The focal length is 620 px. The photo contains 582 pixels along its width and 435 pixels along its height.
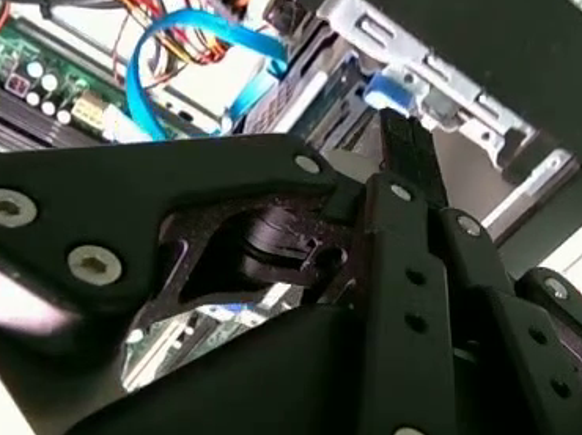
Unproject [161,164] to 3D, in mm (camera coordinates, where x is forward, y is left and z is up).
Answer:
(97, 19, 8)

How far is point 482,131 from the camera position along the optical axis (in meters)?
0.211

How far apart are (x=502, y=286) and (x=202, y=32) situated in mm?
216

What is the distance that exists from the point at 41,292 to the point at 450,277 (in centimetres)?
7.2

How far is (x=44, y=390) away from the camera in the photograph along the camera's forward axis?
72 mm

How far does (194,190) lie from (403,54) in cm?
11.3

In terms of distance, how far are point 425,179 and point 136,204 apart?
0.077 m

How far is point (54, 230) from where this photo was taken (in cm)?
7.6

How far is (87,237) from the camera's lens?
7.7cm

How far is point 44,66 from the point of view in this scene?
35.2cm

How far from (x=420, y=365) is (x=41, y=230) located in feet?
0.157

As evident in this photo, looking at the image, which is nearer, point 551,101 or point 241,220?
point 241,220

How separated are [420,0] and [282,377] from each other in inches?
5.18

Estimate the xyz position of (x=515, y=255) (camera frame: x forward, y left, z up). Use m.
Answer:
(0.222, -0.082, -0.014)

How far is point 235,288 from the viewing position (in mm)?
113

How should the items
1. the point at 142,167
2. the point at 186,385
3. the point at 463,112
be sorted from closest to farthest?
1. the point at 186,385
2. the point at 142,167
3. the point at 463,112

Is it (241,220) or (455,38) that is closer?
(241,220)

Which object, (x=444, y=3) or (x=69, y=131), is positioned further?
(x=69, y=131)

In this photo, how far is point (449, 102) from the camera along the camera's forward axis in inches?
8.47

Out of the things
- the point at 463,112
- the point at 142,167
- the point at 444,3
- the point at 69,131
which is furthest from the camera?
the point at 69,131

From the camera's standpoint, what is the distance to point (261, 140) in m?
0.117

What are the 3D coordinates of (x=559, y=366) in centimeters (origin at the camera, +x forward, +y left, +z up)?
(8.8, -3.9, -2.2)

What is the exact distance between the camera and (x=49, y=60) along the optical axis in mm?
352
